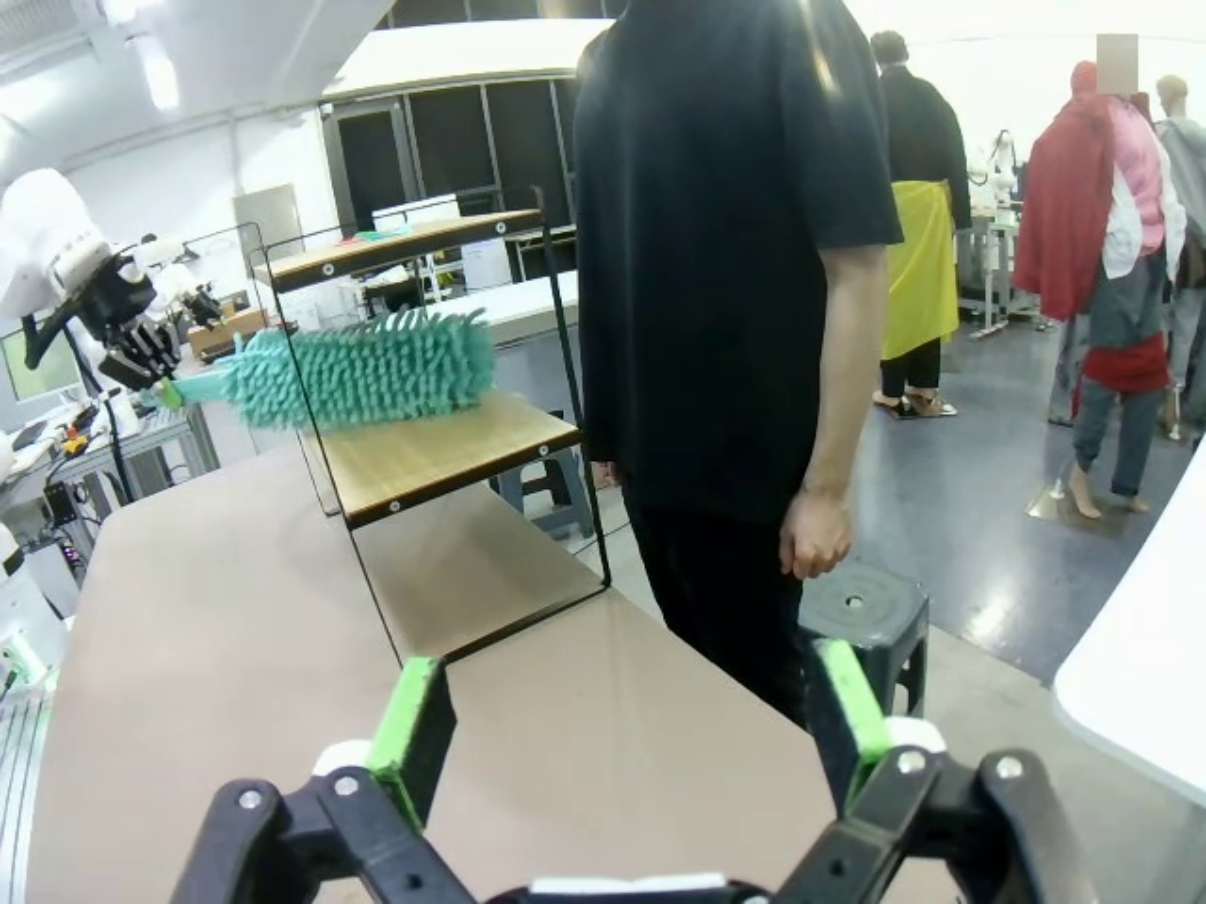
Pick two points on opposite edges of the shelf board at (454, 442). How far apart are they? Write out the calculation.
Actual size ~ 19.6 cm
Opposite edges: (333, 483), (544, 412)
Size in the image = sqrt((544 - 333)**2 + (483 - 412)**2) = 223 px
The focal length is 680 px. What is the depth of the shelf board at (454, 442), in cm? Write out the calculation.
Distance from the camera = focal length * actual size / size in the image = 680 * 19.6 / 223 = 59.8 cm
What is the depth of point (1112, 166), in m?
1.427
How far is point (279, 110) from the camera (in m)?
4.976
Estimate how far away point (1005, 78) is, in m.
4.050
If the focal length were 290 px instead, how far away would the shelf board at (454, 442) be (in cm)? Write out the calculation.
Distance from the camera = focal length * actual size / size in the image = 290 * 19.6 / 223 = 25.5 cm
